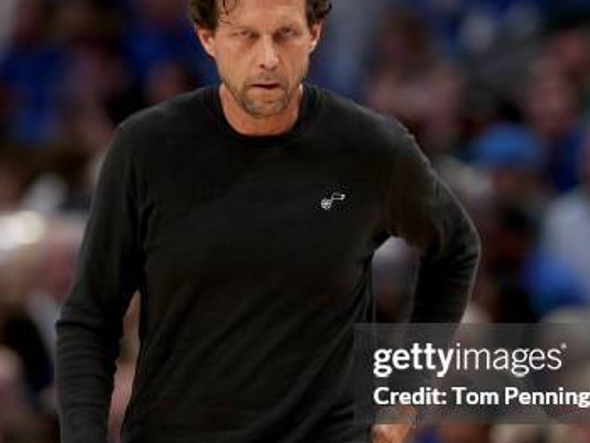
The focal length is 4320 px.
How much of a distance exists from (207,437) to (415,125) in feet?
39.1

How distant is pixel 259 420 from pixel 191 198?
15.7 inches

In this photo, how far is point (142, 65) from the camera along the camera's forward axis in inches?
871

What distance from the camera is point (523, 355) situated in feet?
26.9

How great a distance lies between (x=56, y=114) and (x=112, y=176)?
14427 millimetres

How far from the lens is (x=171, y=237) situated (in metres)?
7.35

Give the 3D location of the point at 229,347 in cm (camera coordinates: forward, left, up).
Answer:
(734, 11, -21)

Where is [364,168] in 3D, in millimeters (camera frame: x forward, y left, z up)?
(7498, -120, 92)

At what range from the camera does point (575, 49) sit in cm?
1980

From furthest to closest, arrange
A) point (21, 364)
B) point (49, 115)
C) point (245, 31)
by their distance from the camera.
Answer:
point (49, 115) → point (21, 364) → point (245, 31)

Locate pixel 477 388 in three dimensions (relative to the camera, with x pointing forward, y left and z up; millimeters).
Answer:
(8079, -341, -311)

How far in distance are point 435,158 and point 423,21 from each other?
2.74 m

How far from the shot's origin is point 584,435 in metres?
14.0

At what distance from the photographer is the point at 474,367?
806 cm

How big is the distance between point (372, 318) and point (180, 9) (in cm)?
1445

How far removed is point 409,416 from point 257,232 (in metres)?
0.63

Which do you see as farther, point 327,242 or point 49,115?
point 49,115

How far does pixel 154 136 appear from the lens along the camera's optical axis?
7.46 metres

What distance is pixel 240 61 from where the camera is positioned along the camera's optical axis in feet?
23.9

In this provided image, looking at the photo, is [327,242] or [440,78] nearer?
[327,242]

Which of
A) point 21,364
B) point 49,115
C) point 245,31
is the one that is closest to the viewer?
point 245,31

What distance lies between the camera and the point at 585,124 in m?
19.2

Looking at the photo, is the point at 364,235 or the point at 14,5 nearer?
the point at 364,235
